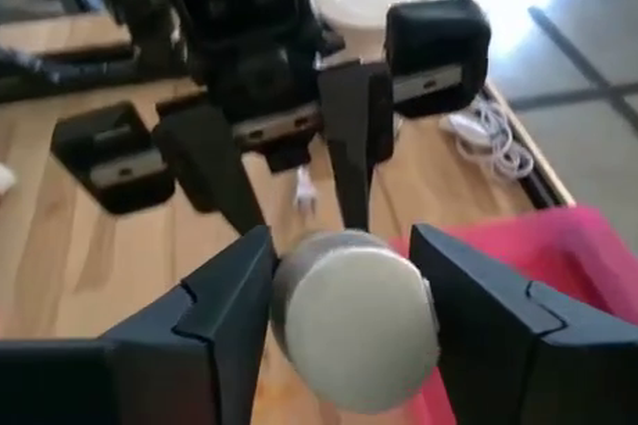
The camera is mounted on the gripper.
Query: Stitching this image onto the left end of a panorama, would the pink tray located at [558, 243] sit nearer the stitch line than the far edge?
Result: yes
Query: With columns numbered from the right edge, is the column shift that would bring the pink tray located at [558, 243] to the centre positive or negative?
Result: positive
